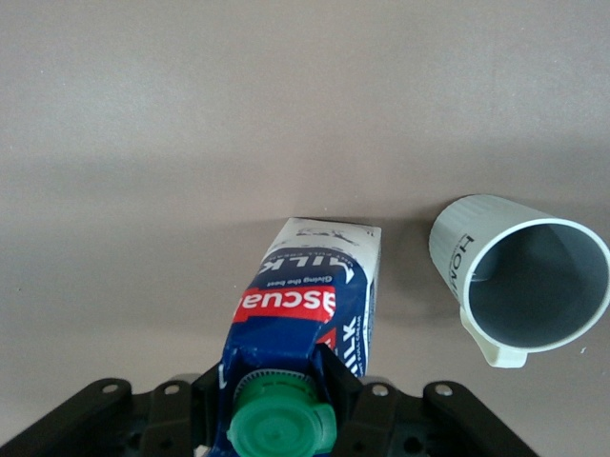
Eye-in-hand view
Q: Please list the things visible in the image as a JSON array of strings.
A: ["milk carton", "mug", "gripper", "table surface"]
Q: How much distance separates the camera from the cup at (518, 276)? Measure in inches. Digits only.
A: 11.0
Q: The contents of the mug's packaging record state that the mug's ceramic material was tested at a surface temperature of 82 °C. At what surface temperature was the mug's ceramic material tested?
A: 82 °C
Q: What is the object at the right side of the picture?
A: A white mug.
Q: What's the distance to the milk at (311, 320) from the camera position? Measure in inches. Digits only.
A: 5.4
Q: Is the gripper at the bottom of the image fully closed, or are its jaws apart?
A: The jaws of the gripper are apart, with an object between them.
